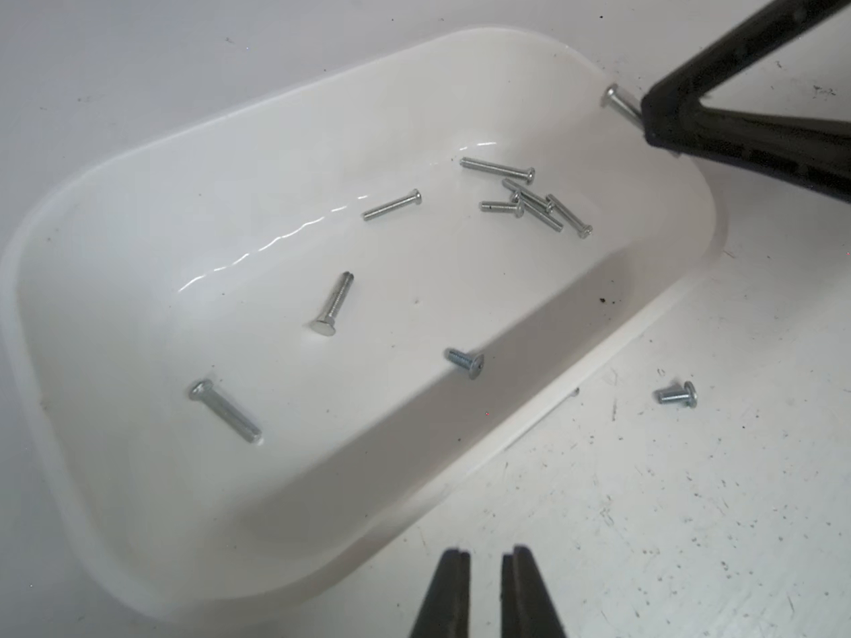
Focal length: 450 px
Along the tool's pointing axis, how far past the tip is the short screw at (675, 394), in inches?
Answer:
~4.5 in
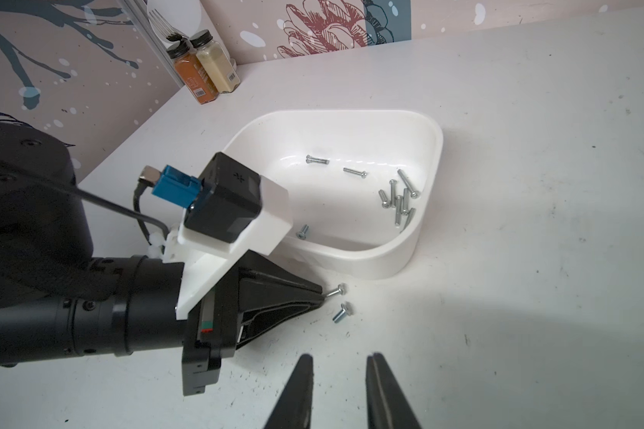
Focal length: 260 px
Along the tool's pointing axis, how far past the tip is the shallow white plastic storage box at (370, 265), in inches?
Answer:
~4.1 in
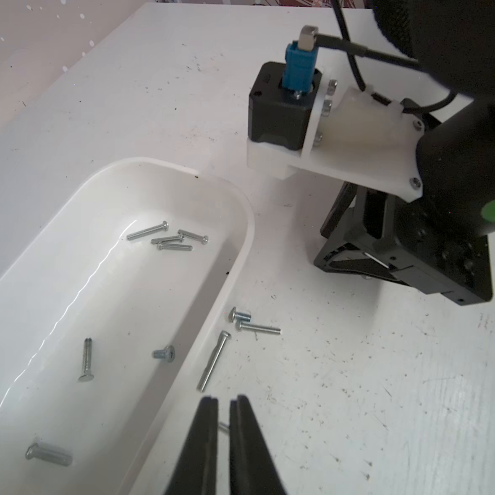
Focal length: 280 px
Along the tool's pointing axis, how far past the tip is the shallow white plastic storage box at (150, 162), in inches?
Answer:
~7.5 in
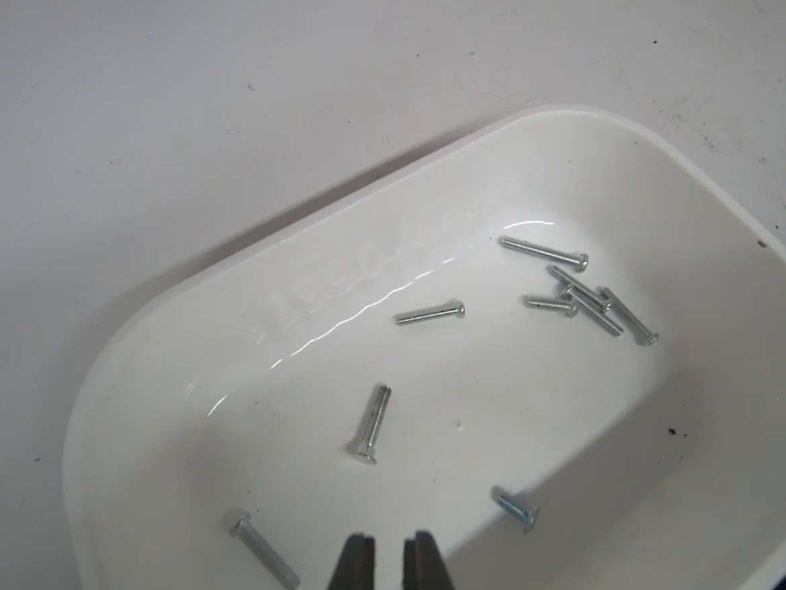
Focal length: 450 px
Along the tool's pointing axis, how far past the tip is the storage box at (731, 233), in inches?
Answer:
~4.3 in
